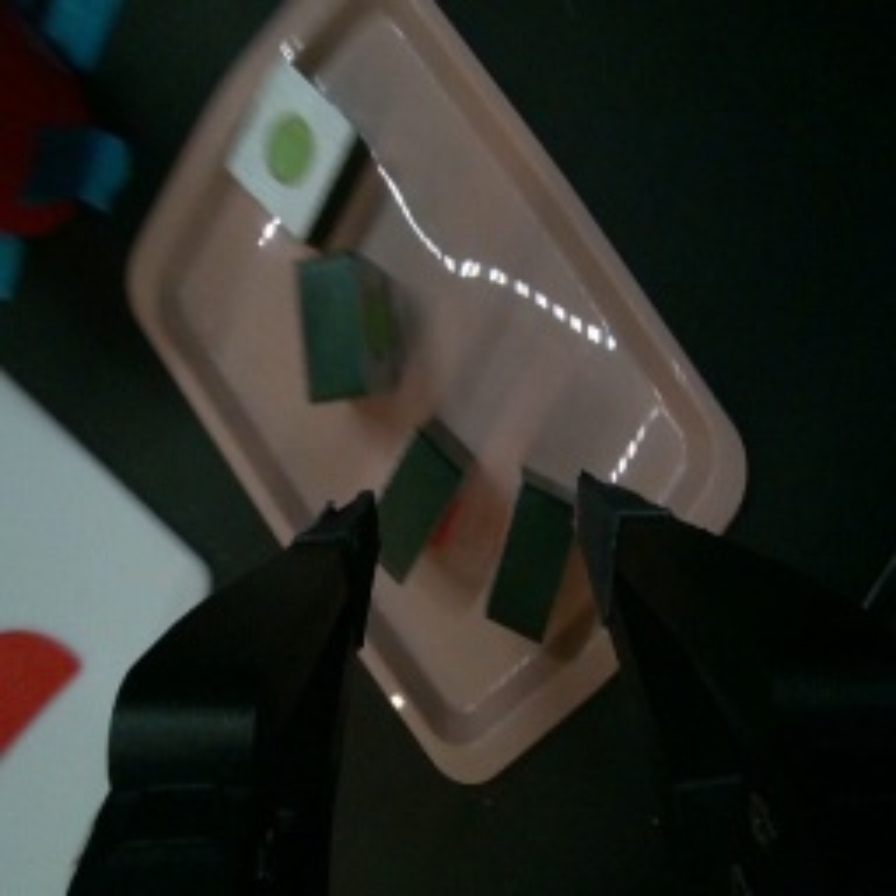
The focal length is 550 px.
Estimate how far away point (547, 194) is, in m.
0.197
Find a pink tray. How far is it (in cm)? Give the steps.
Pixel: (533, 341)
Endpoints: (245, 487), (603, 242)
Apparent size = √((603 − 245)² + (487 − 242)²) = 434 px
Real size ≈ 15.3 cm
Distance from the camera = focal length × real size / apparent size = 550 × 15.3 / 434 = 19.4 cm
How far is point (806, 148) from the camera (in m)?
0.190
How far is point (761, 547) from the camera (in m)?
0.199
